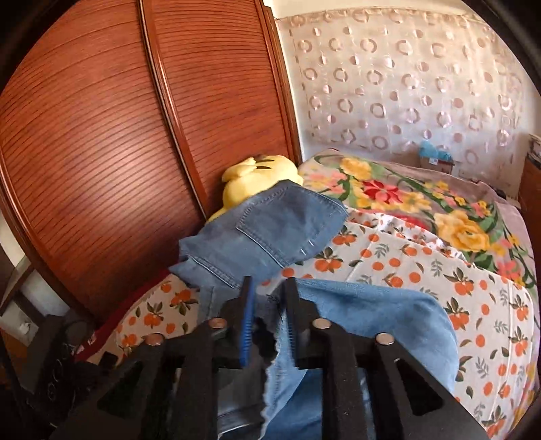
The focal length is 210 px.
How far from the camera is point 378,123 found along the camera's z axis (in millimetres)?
1614

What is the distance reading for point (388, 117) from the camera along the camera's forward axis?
151.7 centimetres

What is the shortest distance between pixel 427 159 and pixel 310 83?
1347 mm

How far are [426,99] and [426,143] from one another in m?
0.417

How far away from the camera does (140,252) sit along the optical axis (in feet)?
2.516

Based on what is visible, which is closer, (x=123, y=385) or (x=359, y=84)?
(x=123, y=385)

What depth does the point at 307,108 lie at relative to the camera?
6.413 feet

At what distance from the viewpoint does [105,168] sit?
57.9 cm

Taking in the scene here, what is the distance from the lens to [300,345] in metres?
0.072

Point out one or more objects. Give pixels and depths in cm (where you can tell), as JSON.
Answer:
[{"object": "floral blanket", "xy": [423, 210]}, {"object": "wooden wardrobe doors", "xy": [101, 135], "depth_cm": 52.9}, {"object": "yellow plush toy", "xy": [257, 176]}]

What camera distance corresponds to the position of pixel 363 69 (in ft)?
4.424

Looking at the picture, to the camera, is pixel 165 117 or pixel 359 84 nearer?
pixel 165 117

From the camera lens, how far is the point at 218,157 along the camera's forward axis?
965mm

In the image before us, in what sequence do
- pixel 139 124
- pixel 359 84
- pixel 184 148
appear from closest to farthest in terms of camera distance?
pixel 139 124 → pixel 184 148 → pixel 359 84

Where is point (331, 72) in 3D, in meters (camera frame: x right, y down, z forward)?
(0.584, -1.518, 1.539)

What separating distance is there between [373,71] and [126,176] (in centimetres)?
199.4

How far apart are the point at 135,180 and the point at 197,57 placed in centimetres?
63.4

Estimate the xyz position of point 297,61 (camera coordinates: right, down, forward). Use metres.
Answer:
(0.281, -1.721, 1.630)
